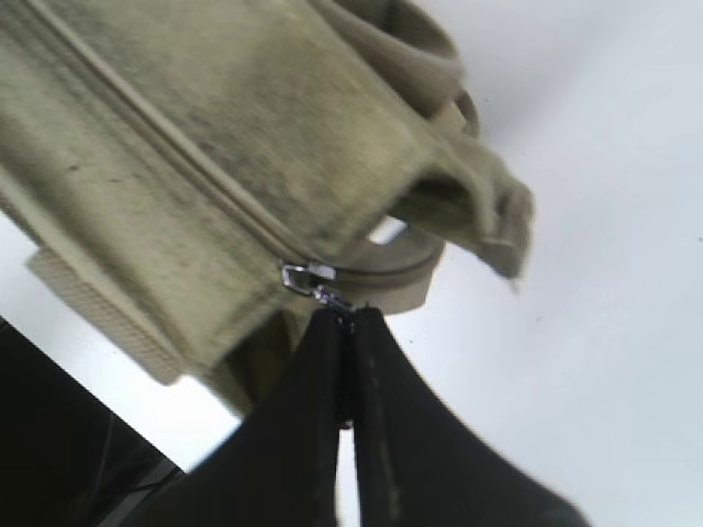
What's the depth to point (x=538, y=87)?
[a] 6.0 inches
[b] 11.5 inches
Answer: b
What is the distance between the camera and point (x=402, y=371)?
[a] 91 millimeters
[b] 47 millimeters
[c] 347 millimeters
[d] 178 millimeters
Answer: a
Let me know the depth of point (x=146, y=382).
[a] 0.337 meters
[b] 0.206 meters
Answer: a
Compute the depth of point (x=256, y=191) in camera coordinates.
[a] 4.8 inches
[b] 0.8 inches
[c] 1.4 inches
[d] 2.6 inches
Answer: a
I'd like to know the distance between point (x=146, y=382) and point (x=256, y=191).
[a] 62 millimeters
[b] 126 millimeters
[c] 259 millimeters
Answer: c
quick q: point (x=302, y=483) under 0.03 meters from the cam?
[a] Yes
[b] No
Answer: b
